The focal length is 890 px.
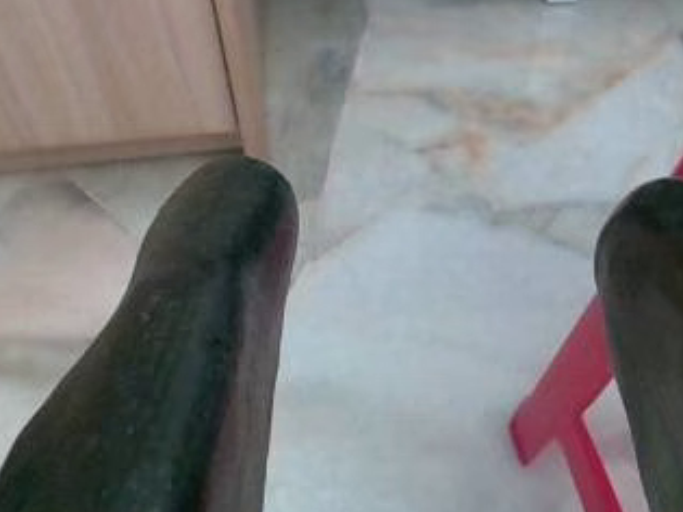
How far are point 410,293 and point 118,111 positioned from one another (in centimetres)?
32.1

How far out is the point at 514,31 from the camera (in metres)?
1.053

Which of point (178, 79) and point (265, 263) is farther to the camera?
point (178, 79)

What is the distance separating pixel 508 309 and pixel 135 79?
400 millimetres

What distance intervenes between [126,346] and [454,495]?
0.693 m

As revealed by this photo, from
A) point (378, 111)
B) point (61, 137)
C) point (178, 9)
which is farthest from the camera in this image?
point (378, 111)

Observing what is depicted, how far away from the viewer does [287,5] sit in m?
1.092

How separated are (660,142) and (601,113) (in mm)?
72

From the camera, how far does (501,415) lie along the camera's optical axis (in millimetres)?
763

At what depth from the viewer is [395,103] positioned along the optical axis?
0.987 meters

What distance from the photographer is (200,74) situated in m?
0.779

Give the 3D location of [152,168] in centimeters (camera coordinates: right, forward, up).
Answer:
(-20.0, 93.7, 9.4)

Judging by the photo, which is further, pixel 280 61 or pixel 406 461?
pixel 280 61

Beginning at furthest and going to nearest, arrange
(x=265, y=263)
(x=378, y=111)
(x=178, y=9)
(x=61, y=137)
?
(x=378, y=111) → (x=61, y=137) → (x=178, y=9) → (x=265, y=263)

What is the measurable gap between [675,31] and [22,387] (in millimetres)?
836

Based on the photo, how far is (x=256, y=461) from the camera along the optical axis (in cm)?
8.4

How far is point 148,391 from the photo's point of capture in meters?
0.063

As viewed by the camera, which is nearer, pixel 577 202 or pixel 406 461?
pixel 406 461

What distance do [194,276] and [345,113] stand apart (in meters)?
0.917

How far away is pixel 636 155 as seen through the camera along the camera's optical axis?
3.055 ft

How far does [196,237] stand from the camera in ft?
0.272

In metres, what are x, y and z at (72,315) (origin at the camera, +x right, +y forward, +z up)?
(-0.250, 0.835, -0.054)

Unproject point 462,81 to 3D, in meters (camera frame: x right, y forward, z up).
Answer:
(0.141, 1.004, 0.204)
